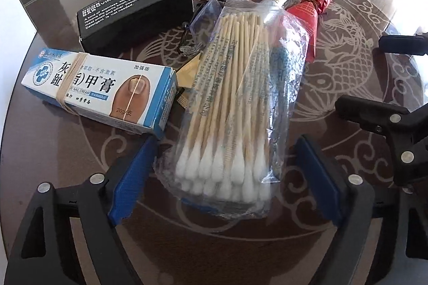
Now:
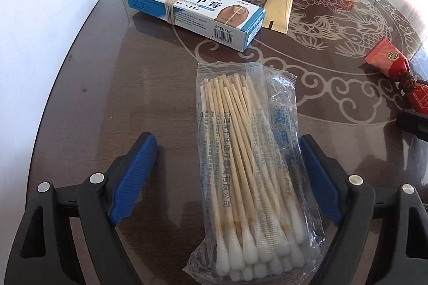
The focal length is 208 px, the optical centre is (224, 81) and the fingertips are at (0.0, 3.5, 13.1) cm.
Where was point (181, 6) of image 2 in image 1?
[71, 101]
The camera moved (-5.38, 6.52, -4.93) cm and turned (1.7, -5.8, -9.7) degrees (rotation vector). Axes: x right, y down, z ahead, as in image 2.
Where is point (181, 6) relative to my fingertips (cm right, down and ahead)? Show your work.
In image 1: (71, 101)
Lens distortion: too large to triangulate
Depth by eye: about 16.7 cm
Right of the camera: about -3.7 cm
Down from the camera: about -6.4 cm
From the fingertips = (right, down, depth) - fingertips = (-3.7, -6.4, 16.7) - (0.0, 3.5, 13.1) = (-3.7, -9.9, 3.6) cm
If I closed now, would that point be between the fingertips? no
